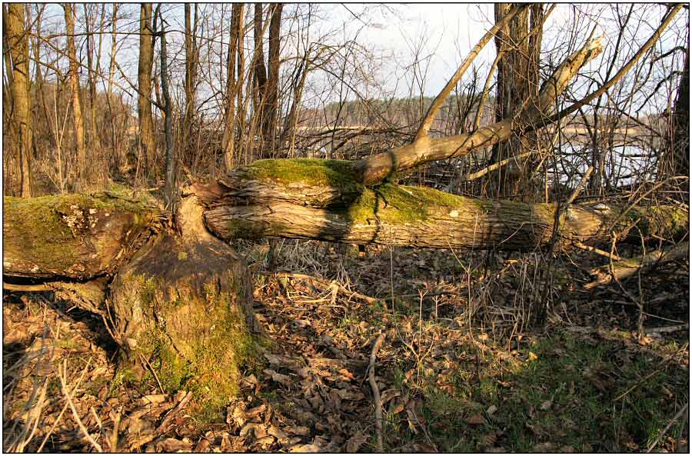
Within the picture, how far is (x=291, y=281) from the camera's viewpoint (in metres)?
5.35

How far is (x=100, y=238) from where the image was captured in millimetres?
3355

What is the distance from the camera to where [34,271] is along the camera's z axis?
3.28 meters

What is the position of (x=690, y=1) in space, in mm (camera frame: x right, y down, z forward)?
(2935, -1935, 3982)

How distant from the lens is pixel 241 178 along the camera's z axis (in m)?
3.64

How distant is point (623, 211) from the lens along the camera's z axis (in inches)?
157

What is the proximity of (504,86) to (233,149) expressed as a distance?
369cm

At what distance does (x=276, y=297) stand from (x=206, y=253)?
172 centimetres

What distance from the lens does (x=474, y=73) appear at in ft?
19.0

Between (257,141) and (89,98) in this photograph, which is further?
(89,98)

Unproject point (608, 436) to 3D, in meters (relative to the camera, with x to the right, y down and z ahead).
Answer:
(1.70, 1.35, 3.03)

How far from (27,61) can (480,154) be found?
5761mm

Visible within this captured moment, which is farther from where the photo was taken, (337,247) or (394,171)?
(337,247)

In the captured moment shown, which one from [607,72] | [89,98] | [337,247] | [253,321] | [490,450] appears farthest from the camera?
[89,98]

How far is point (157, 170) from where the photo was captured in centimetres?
923

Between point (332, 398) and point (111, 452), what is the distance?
4.72ft

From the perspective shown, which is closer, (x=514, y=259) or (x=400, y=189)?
(x=400, y=189)

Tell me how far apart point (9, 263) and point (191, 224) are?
122cm

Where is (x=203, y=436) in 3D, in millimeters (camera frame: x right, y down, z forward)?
(-875, 1279, 2865)

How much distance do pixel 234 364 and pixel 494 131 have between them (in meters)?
3.32

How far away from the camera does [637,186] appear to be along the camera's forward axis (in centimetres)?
489

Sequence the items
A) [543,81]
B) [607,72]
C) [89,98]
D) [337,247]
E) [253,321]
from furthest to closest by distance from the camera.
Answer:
[89,98]
[337,247]
[543,81]
[607,72]
[253,321]

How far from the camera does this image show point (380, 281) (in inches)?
217
